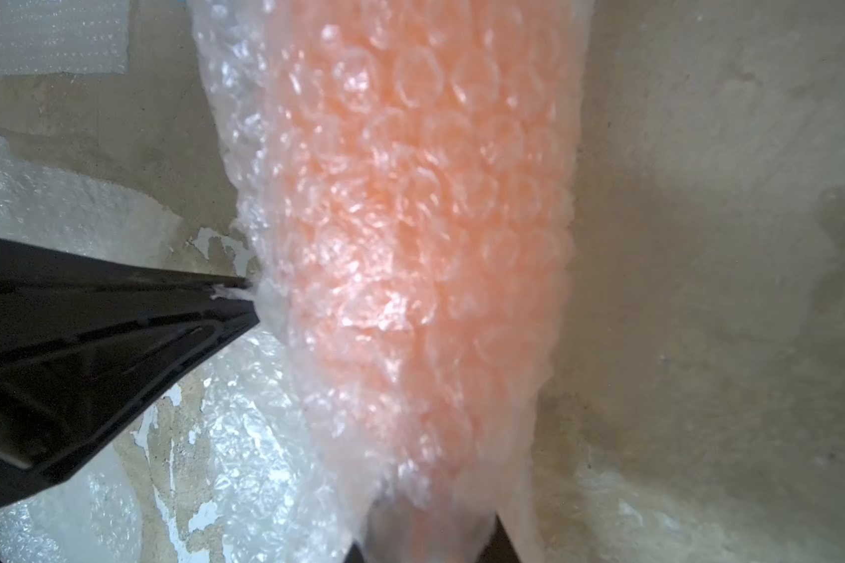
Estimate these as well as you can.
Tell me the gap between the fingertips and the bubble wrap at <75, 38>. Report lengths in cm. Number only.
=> 37.4
